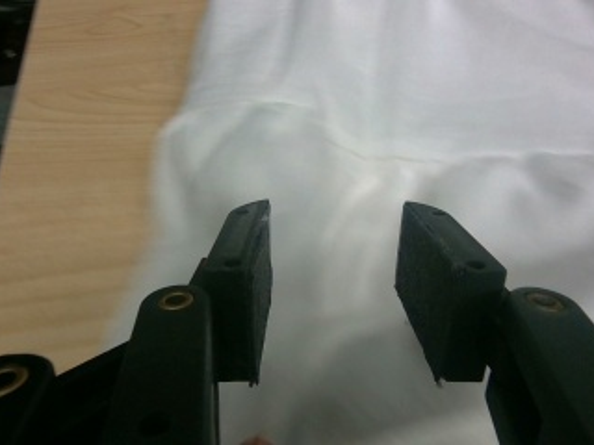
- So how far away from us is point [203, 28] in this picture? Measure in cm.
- 23.2 centimetres.
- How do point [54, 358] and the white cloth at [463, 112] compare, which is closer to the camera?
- Point [54, 358].
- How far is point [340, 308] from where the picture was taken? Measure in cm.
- 15.5 centimetres.
